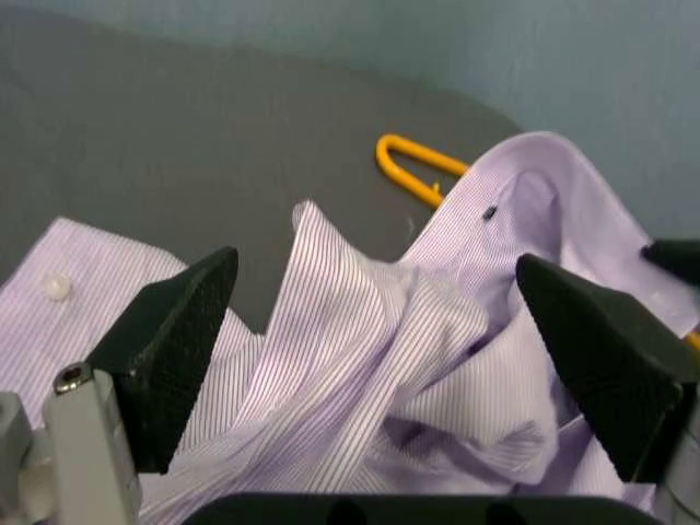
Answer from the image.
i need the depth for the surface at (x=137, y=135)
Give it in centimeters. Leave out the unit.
27.3
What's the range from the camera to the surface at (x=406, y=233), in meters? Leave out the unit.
0.299
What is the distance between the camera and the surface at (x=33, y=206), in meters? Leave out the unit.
0.214
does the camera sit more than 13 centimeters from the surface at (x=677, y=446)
Nope.
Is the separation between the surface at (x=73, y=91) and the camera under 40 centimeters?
Yep.
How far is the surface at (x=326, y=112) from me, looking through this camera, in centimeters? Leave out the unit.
36.4
